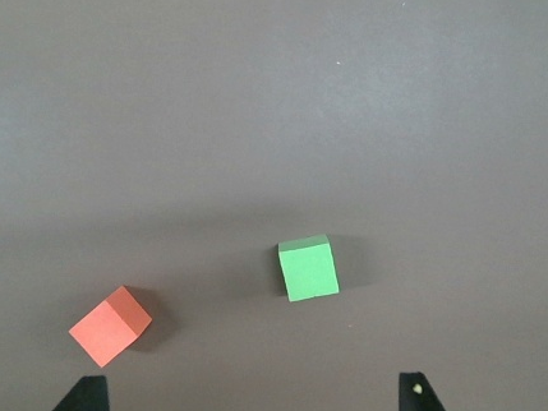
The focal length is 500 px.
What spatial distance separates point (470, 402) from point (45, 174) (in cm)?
61.8

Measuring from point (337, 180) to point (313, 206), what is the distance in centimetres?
4.3

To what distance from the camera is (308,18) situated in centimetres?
58.3

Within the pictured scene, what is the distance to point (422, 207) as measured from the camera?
60.6 centimetres

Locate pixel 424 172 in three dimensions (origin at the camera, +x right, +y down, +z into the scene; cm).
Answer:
(18.5, -4.0, 60.0)

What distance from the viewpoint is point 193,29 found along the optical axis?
0.591m

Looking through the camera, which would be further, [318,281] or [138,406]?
[138,406]

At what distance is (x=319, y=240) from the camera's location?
586 millimetres

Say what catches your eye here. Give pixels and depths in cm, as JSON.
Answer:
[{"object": "loose orange block", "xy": [110, 326], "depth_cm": 58.2}]

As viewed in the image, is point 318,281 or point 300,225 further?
point 300,225

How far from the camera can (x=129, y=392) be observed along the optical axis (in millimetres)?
656

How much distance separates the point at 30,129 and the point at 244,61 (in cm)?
27.9

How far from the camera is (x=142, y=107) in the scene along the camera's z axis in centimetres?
60.6

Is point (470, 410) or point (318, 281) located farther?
point (470, 410)

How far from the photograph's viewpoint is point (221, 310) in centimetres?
63.6

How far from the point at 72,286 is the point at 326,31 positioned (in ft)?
1.480

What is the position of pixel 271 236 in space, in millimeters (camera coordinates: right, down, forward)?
(-3, 39, 620)

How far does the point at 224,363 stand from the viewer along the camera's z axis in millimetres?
645
